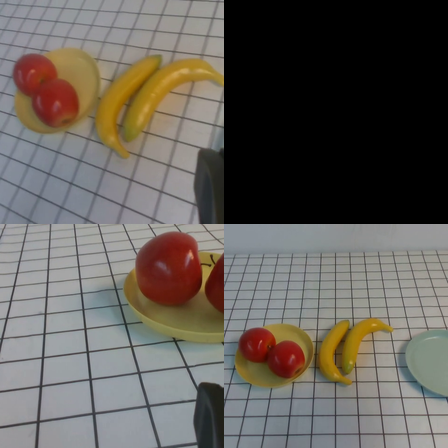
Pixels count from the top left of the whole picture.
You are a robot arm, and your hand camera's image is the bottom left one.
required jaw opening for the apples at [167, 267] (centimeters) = 7
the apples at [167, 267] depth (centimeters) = 31
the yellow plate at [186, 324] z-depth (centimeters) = 33
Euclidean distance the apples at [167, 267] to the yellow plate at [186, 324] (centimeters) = 7
